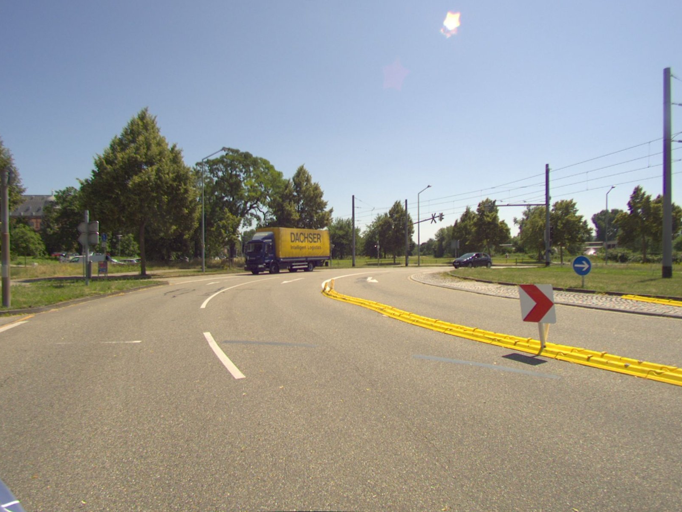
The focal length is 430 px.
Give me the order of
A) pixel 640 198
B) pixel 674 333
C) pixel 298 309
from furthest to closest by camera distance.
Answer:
pixel 640 198 > pixel 298 309 > pixel 674 333

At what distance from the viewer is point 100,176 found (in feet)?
102

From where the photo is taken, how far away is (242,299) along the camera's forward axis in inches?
486

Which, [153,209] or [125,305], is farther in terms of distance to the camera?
[153,209]

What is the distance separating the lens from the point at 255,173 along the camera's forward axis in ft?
157

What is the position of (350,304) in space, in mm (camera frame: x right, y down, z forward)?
(222, 1168, 10689)

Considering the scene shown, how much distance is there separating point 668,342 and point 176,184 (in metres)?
29.9

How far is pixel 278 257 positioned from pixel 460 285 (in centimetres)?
1989

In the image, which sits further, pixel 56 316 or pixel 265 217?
pixel 265 217

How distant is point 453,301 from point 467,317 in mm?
2818

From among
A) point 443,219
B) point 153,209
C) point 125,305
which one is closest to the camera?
point 125,305

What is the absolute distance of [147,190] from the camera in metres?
27.7

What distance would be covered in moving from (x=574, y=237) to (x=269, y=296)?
58.9 m

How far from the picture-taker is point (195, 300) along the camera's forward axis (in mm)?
12661

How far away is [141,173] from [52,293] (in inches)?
668

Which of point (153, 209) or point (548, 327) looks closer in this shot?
point (548, 327)

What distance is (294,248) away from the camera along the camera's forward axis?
34263 millimetres

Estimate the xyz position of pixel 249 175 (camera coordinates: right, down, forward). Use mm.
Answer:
(-11635, -9929, 53205)

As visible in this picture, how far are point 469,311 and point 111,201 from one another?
87.5 ft

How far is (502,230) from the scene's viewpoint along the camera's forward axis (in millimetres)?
59988

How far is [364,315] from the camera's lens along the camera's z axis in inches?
343

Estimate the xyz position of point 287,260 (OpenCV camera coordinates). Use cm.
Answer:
(-441, 40, 3444)

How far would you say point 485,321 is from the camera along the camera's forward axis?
25.8 feet
